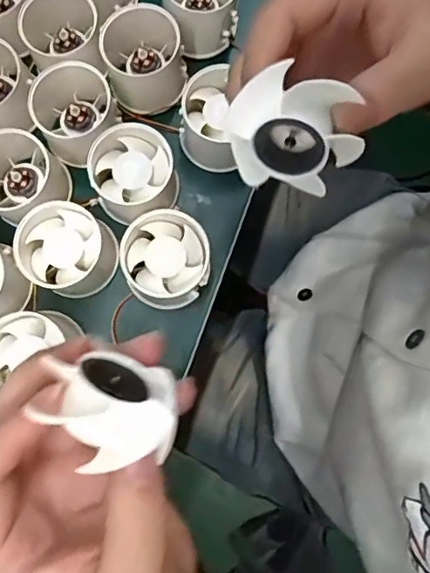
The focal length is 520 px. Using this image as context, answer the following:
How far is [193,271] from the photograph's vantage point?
314 millimetres

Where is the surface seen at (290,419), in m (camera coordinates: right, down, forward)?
(0.059, 0.105, 0.455)

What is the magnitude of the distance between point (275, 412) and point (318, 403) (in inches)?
1.73

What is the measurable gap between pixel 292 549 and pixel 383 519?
0.13 m

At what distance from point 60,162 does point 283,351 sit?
24.4 centimetres

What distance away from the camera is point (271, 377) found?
471 millimetres

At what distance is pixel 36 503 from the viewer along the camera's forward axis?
0.612 feet

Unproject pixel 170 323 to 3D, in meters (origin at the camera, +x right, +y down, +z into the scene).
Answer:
(-0.031, 0.022, 0.350)

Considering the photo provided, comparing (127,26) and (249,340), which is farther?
(249,340)

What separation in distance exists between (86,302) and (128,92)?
5.80 inches

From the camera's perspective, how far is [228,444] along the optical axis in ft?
1.70

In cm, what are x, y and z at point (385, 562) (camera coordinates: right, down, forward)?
(8.7, 14.2, 30.5)

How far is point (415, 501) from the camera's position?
0.26 m

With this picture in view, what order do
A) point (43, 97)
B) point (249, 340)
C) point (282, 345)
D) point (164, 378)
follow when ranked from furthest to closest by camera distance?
point (249, 340) → point (282, 345) → point (43, 97) → point (164, 378)

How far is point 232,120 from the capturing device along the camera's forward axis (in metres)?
0.17

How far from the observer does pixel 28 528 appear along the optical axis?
179mm

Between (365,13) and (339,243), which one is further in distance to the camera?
(339,243)

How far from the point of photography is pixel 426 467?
0.26m

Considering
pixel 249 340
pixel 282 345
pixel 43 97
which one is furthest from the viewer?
pixel 249 340

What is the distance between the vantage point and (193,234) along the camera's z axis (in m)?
0.32

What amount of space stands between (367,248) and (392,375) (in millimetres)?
178

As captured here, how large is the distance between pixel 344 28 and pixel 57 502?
20.0 cm

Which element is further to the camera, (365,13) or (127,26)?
(127,26)
